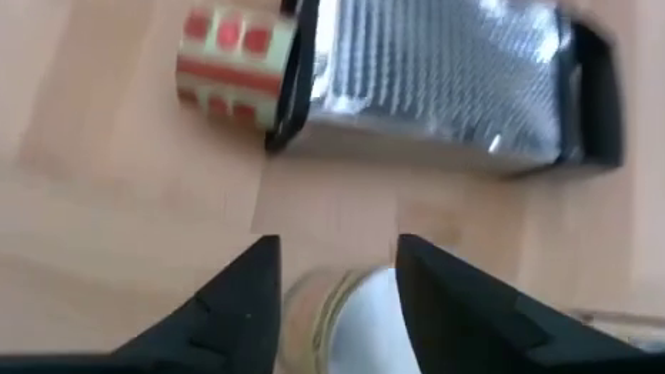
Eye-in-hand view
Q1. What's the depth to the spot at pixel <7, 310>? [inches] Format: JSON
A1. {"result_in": 8.0}

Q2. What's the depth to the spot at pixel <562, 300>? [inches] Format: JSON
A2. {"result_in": 13.4}

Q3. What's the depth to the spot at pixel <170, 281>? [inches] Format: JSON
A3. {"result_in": 8.9}

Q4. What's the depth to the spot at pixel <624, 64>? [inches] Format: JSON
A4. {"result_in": 15.7}

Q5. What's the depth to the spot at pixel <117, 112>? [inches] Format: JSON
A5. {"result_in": 10.8}

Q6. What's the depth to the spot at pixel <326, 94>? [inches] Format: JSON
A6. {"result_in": 9.3}

